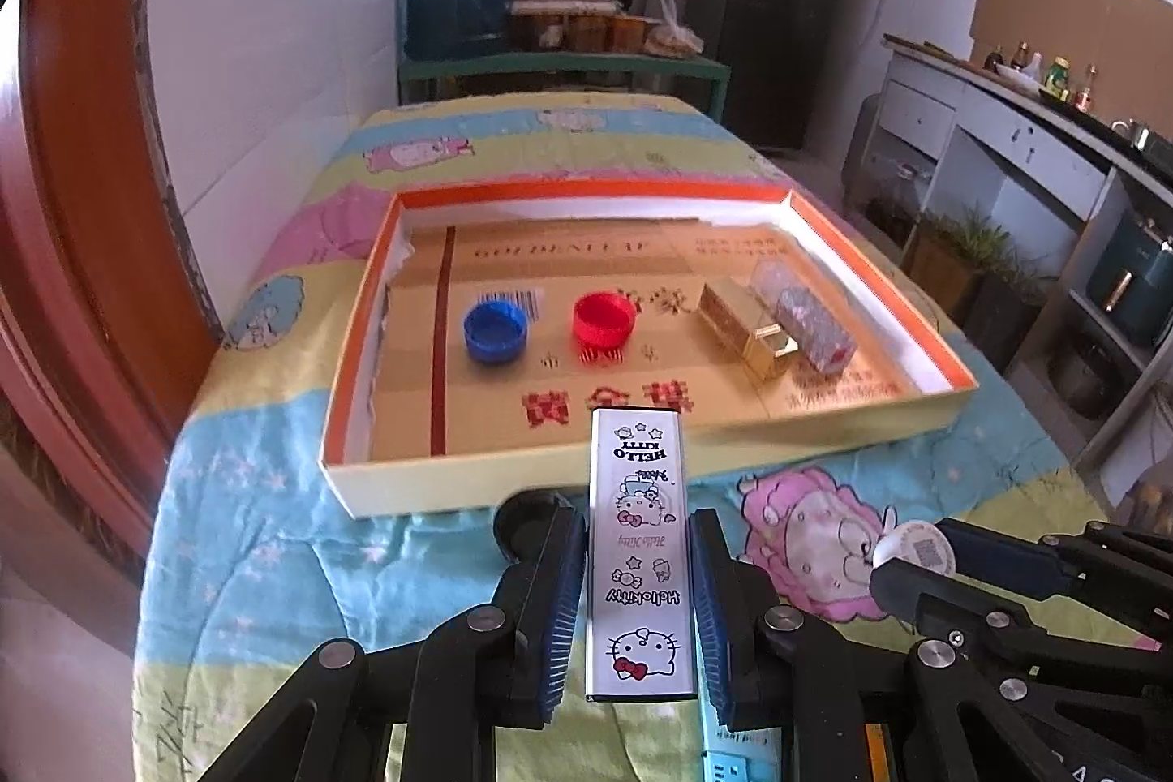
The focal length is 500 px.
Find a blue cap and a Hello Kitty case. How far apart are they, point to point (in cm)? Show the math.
Blue cap: at (493, 325), depth ~ 22.8 cm
Hello Kitty case: at (638, 574), depth ~ 11.0 cm
Gap in the image plane ~ 10.0 cm
Depth gap = 22.8 - 11.0 = 11.8 cm
Total distance = sqrt(gap in the image plane**2 + depth gap**2) = sqrt(10.0**2 + 11.8**2) = 15.5 cm
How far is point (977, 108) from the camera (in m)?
0.941
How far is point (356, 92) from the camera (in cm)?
53.4
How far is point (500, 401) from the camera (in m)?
0.211
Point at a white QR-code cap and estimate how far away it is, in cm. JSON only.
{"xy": [921, 545], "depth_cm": 14.4}
